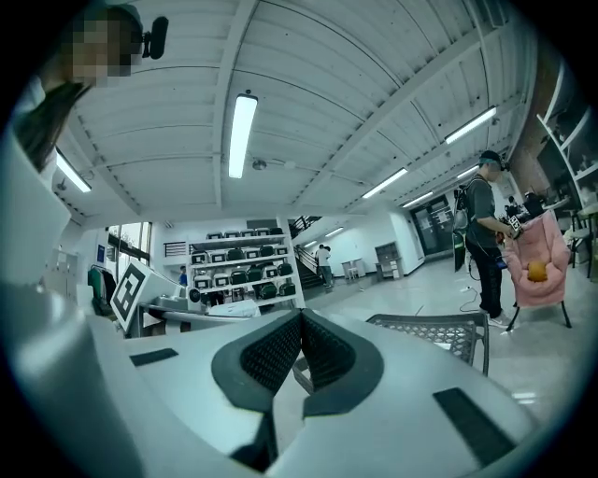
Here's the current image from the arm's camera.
depth from camera for point (x=383, y=233)
(in m) Just the number.
4.72

Find the depth of point (x=388, y=212). (in m) Just the number.
4.64

I want to know how far point (x=268, y=188) is from the camera. (in m) Just the number.
3.02

For this image, determine the depth of point (x=300, y=167). (in m) Just the number.
2.58

Which object has the greater depth, point (x=420, y=303) or point (x=176, y=231)?
point (x=176, y=231)

How far off is point (x=197, y=243) from whoever took this picture (m)? Just the number.
2.25

